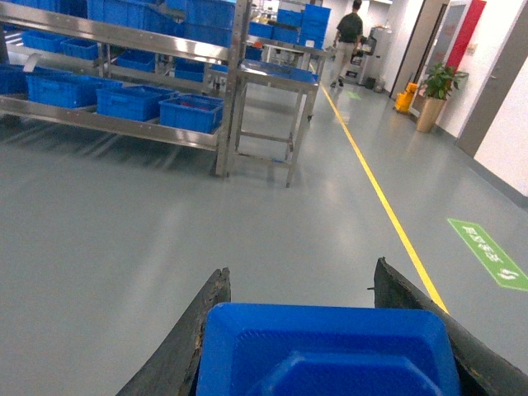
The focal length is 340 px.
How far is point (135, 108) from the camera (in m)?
2.194
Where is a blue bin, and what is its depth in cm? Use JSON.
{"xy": [262, 350], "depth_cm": 6.3}
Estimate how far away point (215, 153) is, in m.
2.883
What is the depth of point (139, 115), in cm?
221.4
